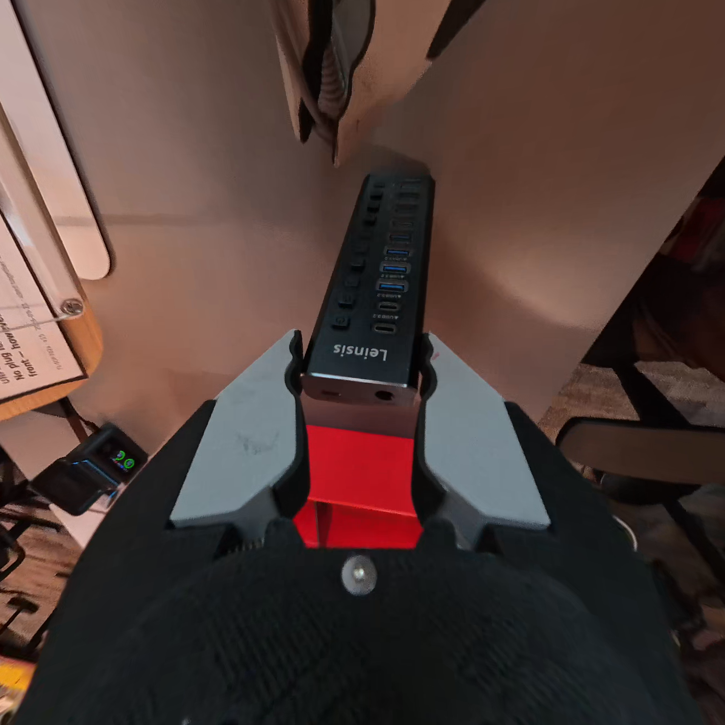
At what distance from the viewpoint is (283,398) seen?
9.2 centimetres

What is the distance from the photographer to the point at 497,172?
21.1 centimetres

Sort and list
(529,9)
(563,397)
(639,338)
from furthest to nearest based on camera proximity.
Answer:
(563,397) → (639,338) → (529,9)

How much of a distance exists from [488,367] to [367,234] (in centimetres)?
18.9

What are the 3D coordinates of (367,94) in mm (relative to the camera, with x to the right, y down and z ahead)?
(2, -105, 120)

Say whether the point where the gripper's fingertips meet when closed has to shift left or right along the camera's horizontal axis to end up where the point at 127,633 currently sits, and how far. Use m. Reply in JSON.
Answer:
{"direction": "left", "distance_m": 0.033}

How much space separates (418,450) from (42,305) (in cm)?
26.9

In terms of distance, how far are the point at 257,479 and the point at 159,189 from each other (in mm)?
282

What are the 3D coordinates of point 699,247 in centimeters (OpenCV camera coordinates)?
(32.7, -11.1, 29.5)

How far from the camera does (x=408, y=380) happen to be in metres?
0.121

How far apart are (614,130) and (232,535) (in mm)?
288

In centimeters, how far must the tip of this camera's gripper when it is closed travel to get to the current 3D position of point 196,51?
22.0

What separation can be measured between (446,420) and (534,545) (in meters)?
0.034

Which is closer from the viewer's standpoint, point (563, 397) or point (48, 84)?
point (48, 84)

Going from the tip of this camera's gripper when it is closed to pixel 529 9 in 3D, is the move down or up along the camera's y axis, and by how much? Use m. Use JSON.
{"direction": "up", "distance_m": 0.180}

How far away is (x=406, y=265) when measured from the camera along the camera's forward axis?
0.518ft

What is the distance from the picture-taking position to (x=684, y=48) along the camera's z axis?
0.168 metres

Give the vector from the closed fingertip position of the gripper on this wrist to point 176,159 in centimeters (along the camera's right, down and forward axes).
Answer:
(-14.2, -14.1, 8.1)

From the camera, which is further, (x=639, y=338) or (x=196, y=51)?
(x=639, y=338)

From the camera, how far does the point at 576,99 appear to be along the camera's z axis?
185 millimetres

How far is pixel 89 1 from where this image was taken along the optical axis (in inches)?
7.50

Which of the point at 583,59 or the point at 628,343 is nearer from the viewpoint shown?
the point at 583,59

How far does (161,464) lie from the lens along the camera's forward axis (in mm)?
72

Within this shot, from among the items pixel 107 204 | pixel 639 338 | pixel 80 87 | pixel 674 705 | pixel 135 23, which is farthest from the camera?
pixel 639 338

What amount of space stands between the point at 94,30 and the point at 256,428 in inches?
11.75

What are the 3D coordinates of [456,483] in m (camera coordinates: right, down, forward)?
(0.021, 0.027, 0.068)

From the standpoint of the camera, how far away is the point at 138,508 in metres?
0.063
